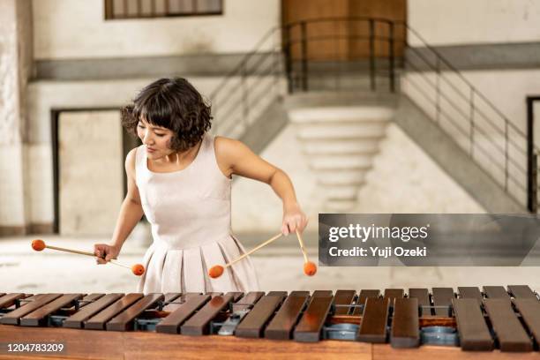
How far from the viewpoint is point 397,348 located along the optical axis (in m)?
1.87

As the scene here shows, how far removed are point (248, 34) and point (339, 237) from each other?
657 centimetres

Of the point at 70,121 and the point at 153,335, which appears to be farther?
the point at 70,121

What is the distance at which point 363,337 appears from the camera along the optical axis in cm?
189

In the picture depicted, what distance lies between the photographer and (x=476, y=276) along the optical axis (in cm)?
623

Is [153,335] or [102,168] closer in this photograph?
[153,335]

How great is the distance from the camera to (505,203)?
309 inches

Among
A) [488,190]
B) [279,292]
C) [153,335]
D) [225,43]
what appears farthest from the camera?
[225,43]

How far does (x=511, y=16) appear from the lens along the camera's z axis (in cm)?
892

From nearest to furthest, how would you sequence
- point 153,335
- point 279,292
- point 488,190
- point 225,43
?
point 153,335
point 279,292
point 488,190
point 225,43

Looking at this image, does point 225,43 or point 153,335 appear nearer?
point 153,335

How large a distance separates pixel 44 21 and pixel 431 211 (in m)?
5.54

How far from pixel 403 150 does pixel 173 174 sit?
5.92 m

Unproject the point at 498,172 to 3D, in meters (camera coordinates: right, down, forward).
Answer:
(2.70, -0.09, 8.84)

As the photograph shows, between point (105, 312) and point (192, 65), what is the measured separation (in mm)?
7532

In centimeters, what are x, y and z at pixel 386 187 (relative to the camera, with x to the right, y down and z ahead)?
(130, 8, 836)

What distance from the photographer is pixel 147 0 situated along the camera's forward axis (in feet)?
31.7

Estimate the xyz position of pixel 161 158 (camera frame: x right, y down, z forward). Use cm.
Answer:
(-36, -7, 251)

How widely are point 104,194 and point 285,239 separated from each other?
2676 mm

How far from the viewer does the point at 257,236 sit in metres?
8.41

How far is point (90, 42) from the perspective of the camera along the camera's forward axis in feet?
31.8

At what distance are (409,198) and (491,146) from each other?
1.35 metres

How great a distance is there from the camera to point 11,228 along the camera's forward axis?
981 centimetres
